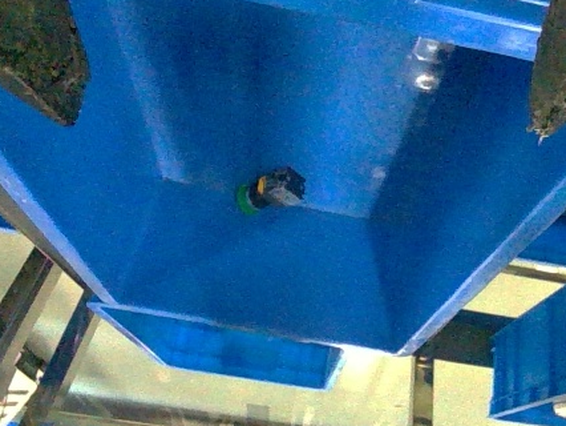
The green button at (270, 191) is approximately 4 cm in width.
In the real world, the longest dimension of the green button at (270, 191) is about 9 cm.
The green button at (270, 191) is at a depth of 60 cm.
